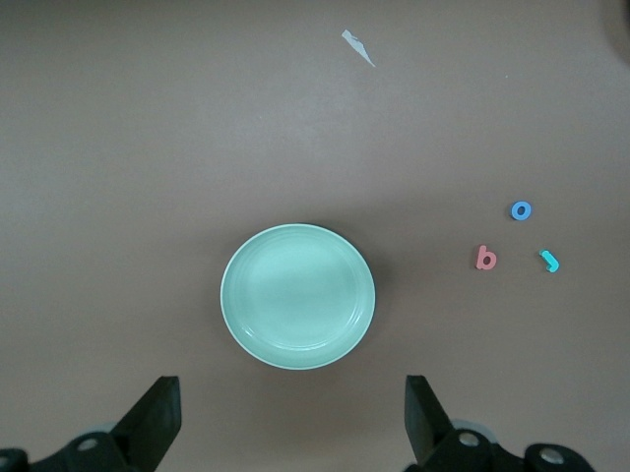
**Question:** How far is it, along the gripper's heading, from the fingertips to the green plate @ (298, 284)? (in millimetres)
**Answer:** around 341 millimetres

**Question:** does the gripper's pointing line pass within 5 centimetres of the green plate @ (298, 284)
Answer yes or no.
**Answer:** yes

